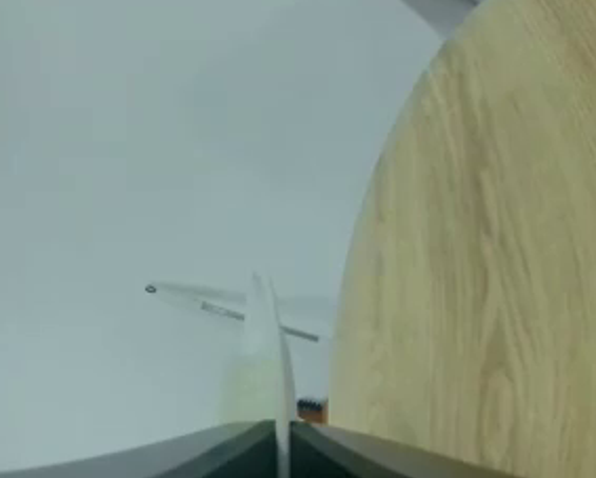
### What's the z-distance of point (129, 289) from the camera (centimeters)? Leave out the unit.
91.7

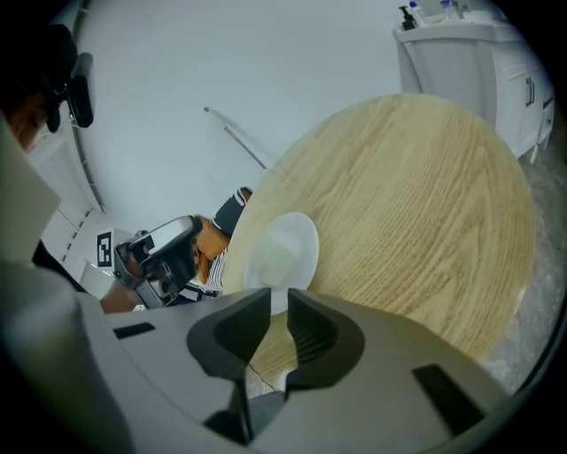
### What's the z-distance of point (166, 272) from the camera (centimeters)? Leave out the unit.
17.8

